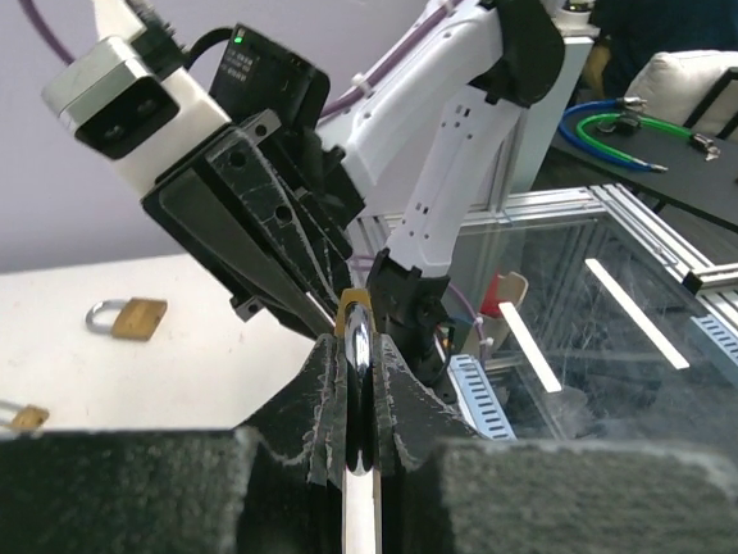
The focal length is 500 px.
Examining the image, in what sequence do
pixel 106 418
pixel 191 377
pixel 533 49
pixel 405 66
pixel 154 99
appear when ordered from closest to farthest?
pixel 154 99
pixel 405 66
pixel 533 49
pixel 106 418
pixel 191 377

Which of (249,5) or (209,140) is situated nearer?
(209,140)

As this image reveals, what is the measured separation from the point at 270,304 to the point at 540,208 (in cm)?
76.3

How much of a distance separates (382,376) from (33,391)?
63.4 cm

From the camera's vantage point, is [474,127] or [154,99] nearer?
[154,99]

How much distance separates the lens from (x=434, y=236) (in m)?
0.531

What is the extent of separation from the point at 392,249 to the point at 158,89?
367 millimetres

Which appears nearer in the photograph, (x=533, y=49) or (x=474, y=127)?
(x=533, y=49)

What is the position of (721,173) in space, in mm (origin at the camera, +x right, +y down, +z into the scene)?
(748, -218, 1068)

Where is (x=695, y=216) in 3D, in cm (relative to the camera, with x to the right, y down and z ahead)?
(61.6, -11.5, 95.1)

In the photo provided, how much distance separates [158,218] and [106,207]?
0.611m

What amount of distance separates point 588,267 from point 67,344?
0.771 m

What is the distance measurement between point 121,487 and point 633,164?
1.218 m

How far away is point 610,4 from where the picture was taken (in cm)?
168.6

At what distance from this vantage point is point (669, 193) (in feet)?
3.284

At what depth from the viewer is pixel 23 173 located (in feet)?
2.318

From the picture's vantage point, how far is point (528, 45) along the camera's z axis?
1.401ft

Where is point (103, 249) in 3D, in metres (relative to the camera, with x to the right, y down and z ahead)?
(-0.434, -0.045, 0.809)

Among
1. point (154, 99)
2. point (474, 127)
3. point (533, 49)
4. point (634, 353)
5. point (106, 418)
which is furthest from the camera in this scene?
point (634, 353)

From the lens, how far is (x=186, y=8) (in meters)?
0.624

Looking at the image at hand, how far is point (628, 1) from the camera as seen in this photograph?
1.638 meters

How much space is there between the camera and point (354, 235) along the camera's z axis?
33.70 inches

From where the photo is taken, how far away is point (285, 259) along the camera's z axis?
0.242 m
